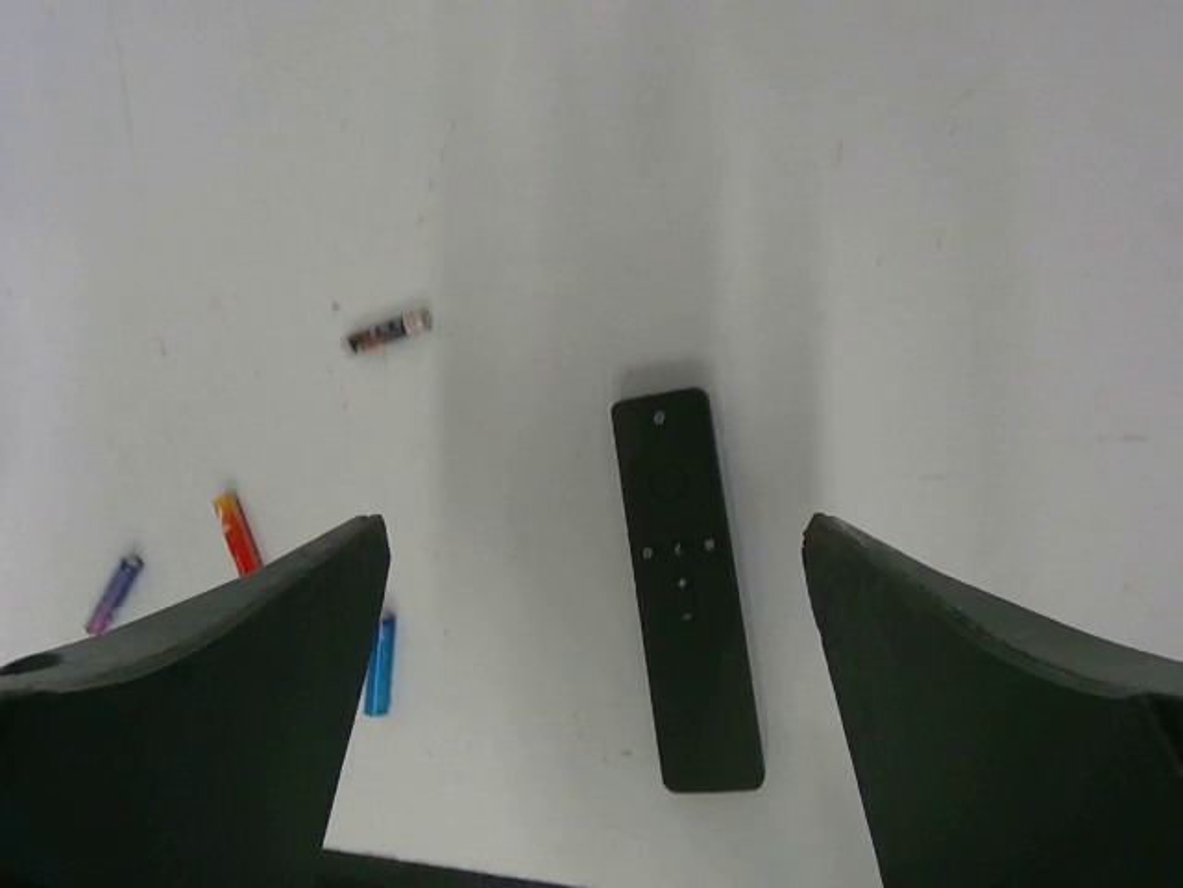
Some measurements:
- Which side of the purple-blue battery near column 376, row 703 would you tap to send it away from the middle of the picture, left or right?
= right
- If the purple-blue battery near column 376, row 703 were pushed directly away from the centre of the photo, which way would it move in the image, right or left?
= left
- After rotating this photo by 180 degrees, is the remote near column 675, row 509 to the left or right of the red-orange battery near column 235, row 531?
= left
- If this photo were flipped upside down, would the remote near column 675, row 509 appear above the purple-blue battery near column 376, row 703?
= no
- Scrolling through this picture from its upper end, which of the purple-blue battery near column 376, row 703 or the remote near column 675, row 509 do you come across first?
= the remote
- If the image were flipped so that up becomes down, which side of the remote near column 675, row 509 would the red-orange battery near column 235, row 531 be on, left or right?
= left
